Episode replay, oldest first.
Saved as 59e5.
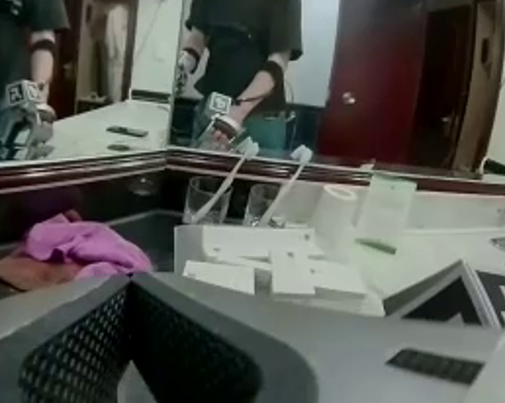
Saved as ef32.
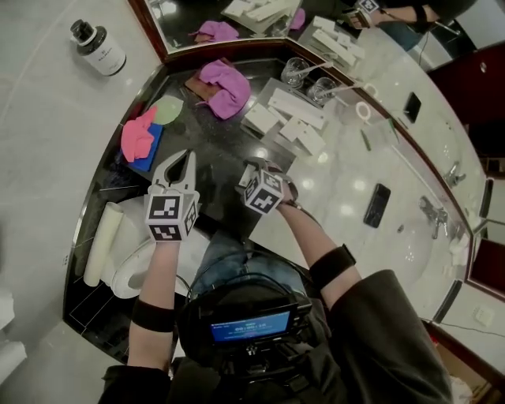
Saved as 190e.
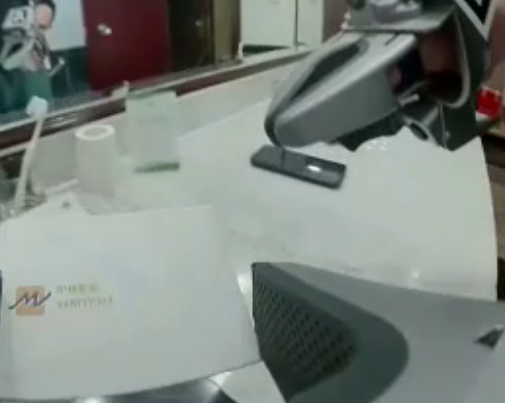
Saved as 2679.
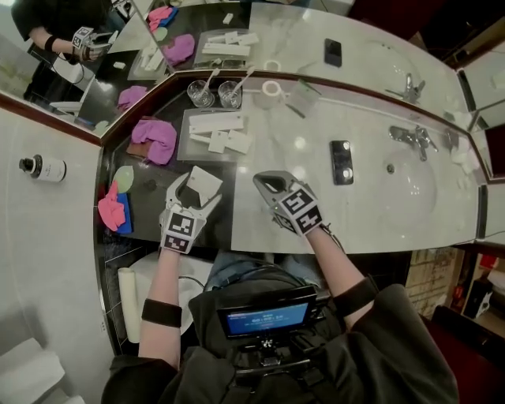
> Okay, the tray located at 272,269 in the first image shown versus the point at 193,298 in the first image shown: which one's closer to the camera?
point at 193,298 in the first image shown
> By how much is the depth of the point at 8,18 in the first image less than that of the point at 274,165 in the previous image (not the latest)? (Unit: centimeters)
34.1
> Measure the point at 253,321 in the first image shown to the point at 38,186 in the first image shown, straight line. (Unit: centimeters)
39.5
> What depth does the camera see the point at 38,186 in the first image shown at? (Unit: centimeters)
34.2
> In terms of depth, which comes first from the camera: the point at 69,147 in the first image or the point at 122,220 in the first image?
point at 69,147 in the first image
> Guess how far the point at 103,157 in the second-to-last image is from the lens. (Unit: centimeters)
41.0
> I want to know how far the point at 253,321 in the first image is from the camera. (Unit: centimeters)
8.0
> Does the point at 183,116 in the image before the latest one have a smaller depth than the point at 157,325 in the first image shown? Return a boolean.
false
